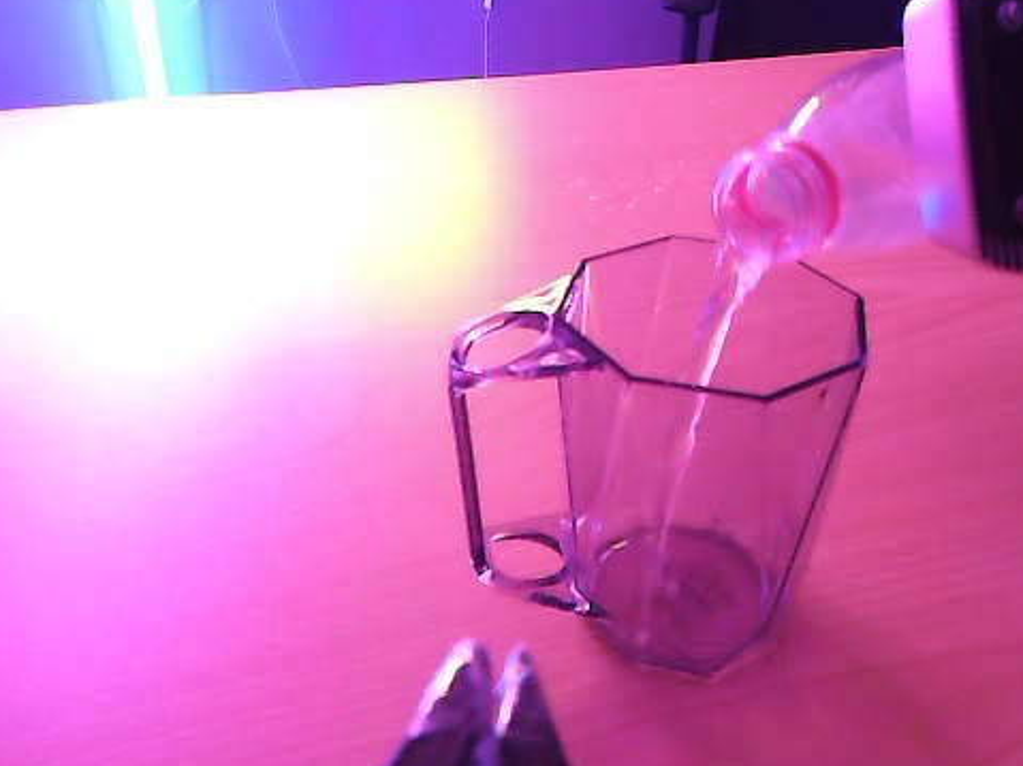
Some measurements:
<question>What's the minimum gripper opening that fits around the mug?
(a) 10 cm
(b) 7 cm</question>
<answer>a</answer>
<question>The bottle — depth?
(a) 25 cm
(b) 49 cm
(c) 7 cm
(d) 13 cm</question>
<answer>a</answer>
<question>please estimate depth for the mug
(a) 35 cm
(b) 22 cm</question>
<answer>b</answer>
